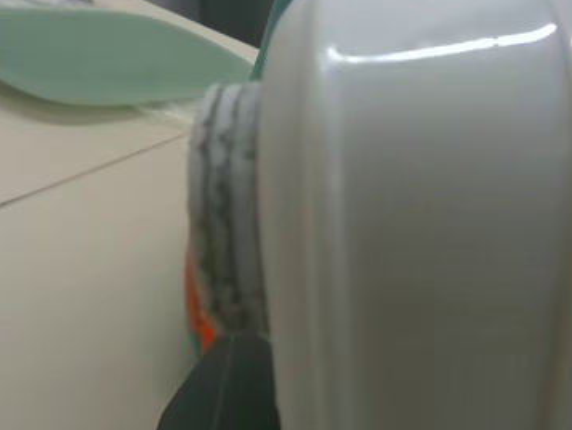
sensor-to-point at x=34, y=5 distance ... 60.7 cm
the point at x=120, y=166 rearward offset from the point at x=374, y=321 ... 38.0 cm
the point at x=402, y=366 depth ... 5.9 cm
